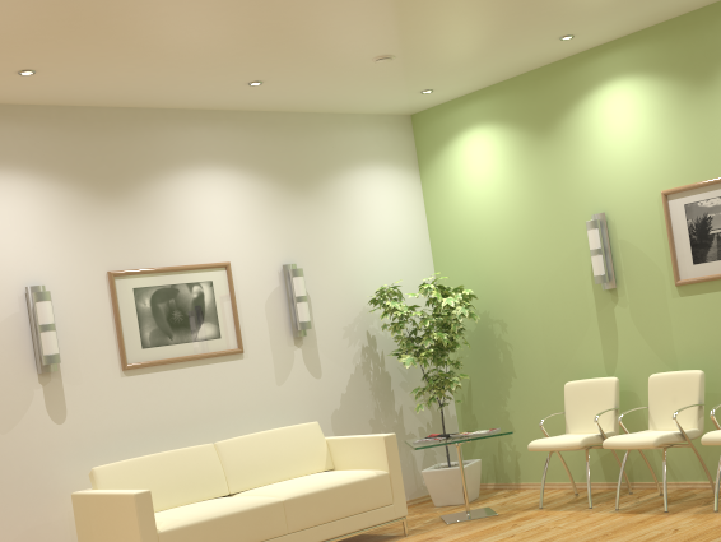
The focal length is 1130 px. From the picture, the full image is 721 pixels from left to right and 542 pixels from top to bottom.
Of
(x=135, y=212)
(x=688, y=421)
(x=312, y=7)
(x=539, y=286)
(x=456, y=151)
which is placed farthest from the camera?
(x=456, y=151)

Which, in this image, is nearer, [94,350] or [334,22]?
[334,22]

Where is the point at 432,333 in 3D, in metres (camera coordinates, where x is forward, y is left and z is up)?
(9.09, -0.58, -0.50)

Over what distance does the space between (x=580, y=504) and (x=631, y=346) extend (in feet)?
4.10

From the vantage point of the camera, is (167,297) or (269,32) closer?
(269,32)

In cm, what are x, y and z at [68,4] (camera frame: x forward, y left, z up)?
(597, 148, 135)

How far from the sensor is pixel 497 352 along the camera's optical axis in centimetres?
948

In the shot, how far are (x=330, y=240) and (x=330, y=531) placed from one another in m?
2.64

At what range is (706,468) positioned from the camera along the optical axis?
24.7 feet

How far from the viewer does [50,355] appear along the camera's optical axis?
298 inches

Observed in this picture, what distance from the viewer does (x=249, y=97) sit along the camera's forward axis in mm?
8577

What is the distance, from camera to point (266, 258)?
8.92m

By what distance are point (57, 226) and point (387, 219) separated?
2.95 m

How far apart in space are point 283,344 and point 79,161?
2063mm

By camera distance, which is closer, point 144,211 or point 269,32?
point 269,32

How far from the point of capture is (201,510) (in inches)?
284

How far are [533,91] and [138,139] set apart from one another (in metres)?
3.06

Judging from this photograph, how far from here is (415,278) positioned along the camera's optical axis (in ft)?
32.3

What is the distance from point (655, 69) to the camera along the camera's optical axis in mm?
8055

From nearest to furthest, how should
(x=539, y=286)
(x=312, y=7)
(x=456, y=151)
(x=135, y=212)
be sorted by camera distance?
(x=312, y=7), (x=135, y=212), (x=539, y=286), (x=456, y=151)

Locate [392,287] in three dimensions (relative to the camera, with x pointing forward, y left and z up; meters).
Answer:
(9.33, -0.27, -0.14)

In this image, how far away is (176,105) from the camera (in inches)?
335

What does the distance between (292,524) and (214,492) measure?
0.70 metres
